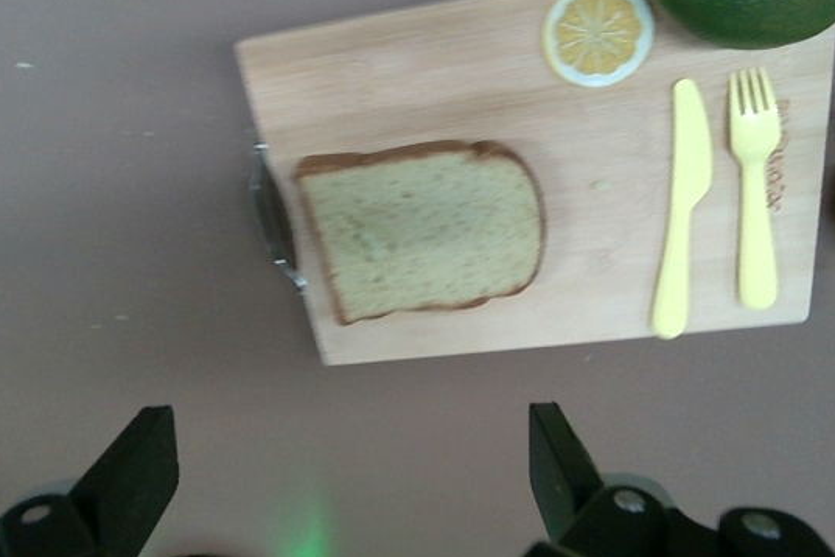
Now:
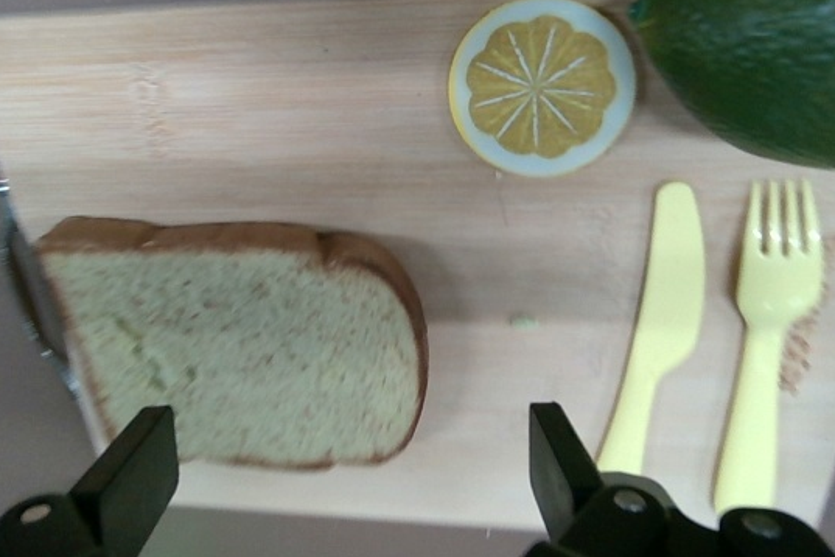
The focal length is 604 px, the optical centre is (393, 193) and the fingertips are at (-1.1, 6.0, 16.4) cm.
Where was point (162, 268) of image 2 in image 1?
[376, 175]
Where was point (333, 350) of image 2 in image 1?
[486, 215]
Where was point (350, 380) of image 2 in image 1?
[497, 234]
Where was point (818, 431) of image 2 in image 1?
[799, 233]
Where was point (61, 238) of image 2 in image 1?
[311, 166]
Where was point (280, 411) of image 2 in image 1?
[452, 264]
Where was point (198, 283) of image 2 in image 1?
[399, 182]
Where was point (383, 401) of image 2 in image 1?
[518, 246]
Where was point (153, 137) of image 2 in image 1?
[361, 96]
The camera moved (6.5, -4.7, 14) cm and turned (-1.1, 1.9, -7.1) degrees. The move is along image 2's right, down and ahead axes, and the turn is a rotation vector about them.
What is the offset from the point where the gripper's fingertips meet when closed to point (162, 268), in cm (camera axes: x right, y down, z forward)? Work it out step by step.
Match in image 1: (376, 175)
Lens distortion: small
With the camera's turn undone = (376, 175) rotated by (1.1, -1.9, 7.1) degrees = (359, 160)
Parallax in x = 359 - 162 = 197 px
Pixels from centre = 359 - 393 = -34 px
Depth = (focal length · move right - pixels from centre · move ahead) / parallax = (604 · 6.5 - (-34) · 14) / 197 = (3926 - (-476)) / 197 = 4402 / 197 = 22.3 cm
Right of the camera = (x - centre x) · depth / focal length = (162 - 393) · 22.3 / 604 = -8.5 cm
Down from the camera = (y - centre y) · depth / focal length = (268 - 193) · 22.3 / 604 = 2.8 cm
From the fingertips = (right, down, depth) - fingertips = (-8.5, 2.8, 22.3) - (-1.1, 6.0, 16.4) = (-7.4, -3.2, 5.9) cm
Between the fingers? no
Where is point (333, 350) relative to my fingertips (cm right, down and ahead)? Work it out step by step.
Match in image 1: (486, 215)
Lens distortion: small
With the camera's turn undone = (486, 215) rotated by (1.1, -1.9, 7.1) degrees = (463, 213)
Parallax in y = 213 - 350 = -137 px
Pixels from centre = 213 - 193 = 20 px
Depth = (focal length · move down - pixels from centre · move ahead) / parallax = (604 · (-4.7) - 20 · 14) / (-137) = (-2838.8 - 280) / (-137) = -3118.8 / (-137) = 22.8 cm
Right of the camera = (x - centre x) · depth / focal length = (333 - 393) · 22.8 / 604 = -2.3 cm
Down from the camera = (y - centre y) · depth / focal length = (350 - 193) · 22.8 / 604 = 5.9 cm
From the fingertips = (right, down, depth) - fingertips = (-2.3, 5.9, 22.8) - (-1.1, 6.0, 16.4) = (-1.2, -0.1, 6.4) cm
Between the fingers? no
